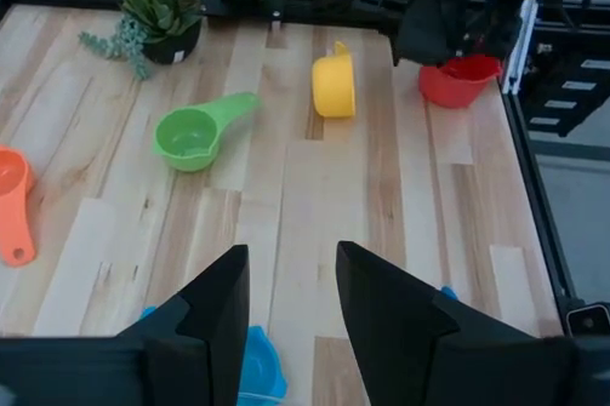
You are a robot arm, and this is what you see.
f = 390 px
Query: sideways move needed to align with the orange cup @ column 0, row 177? Reply in plain English.
Result: 0.293 meters left or so.
Query: find the forward offset of the orange cup @ column 0, row 177 from the fingertips along the approach axis
Reply in plain English.
Result: Approx. 0.311 meters.
Query: The gripper tips — how far from the small potted plant @ column 159, row 26? Reply in plain English.
Result: approx 0.439 meters
